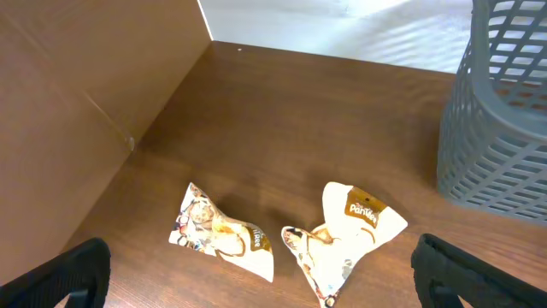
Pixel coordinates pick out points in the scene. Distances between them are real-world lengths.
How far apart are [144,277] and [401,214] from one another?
0.490 metres

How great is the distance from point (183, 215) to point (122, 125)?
28.5 centimetres

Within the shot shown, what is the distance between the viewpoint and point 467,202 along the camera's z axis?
0.472 meters

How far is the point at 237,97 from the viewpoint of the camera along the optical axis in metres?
0.726

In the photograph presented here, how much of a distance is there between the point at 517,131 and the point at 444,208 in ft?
0.910

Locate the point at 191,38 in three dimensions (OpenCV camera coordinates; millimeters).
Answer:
(-237, -330, 781)

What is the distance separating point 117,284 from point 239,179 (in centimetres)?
30.1

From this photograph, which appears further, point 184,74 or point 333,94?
point 184,74

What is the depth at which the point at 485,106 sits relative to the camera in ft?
0.914

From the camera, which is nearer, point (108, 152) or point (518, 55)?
point (518, 55)

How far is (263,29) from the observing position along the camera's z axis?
30.25 inches

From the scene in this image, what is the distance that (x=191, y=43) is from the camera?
78.6 centimetres

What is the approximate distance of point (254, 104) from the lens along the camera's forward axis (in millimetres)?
703

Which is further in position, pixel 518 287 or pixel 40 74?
pixel 40 74

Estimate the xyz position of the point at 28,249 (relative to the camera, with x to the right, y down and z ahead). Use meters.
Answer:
(-0.456, 0.175, 0.509)

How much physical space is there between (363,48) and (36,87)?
0.687 metres

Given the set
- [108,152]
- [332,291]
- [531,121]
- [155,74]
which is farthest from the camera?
[155,74]

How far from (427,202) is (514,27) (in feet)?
1.102

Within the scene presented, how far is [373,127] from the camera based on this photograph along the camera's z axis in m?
0.617

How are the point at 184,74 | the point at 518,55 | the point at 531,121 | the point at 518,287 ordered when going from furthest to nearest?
the point at 184,74, the point at 518,55, the point at 531,121, the point at 518,287

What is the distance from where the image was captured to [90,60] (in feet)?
1.742

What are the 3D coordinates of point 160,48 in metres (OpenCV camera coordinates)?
(-0.284, -0.264, 0.684)

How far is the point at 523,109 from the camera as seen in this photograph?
1.755ft
